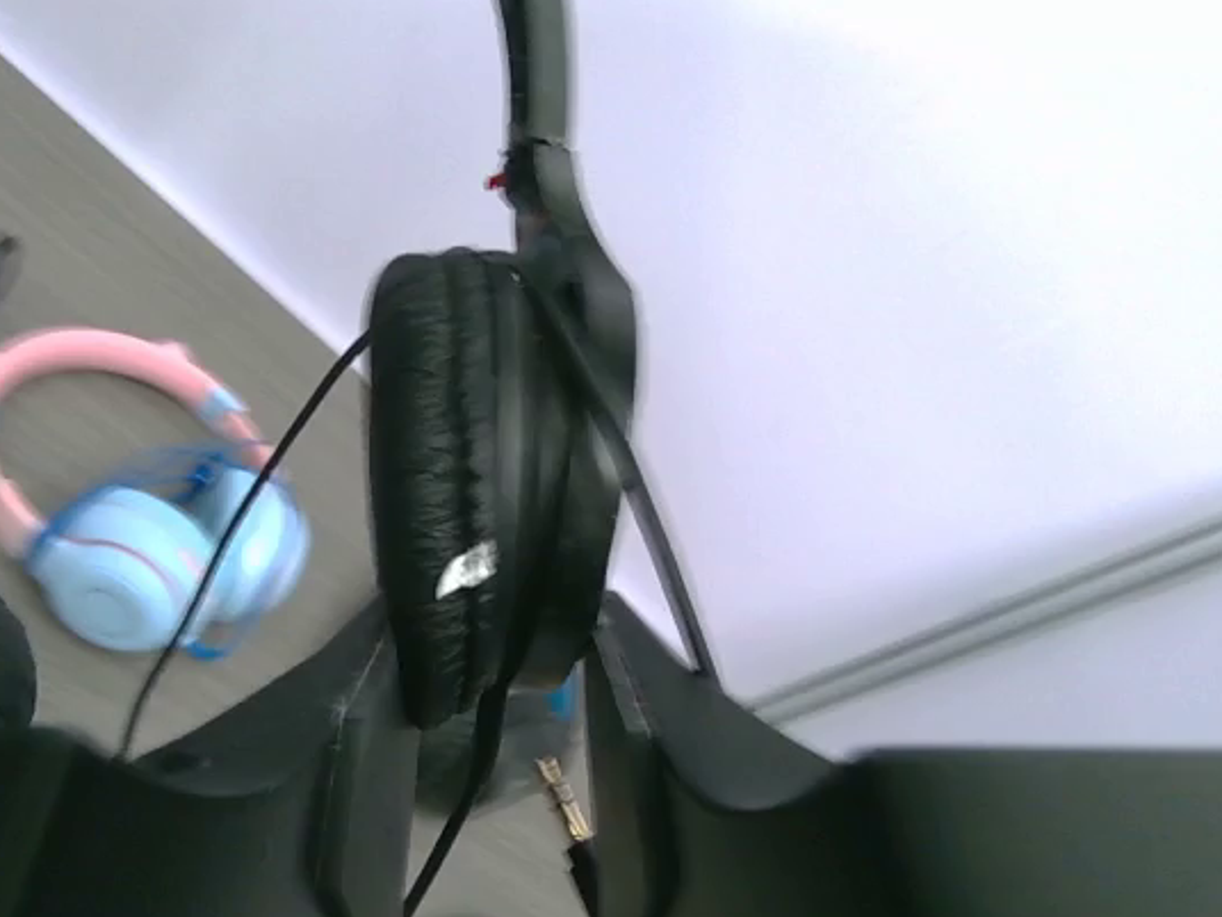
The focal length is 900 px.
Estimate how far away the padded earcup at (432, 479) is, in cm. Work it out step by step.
Actual size ≈ 5.9 cm
Opposite edges: (424, 726), (440, 257)
Size in the image = √((440 − 424)² + (726 − 257)²) = 469 px
Distance from the camera = focal length × actual size ÷ size in the image = 900 × 5.9 ÷ 469 = 11.3 cm
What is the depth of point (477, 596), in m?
0.105
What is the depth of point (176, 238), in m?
0.670
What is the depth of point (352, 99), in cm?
62.3
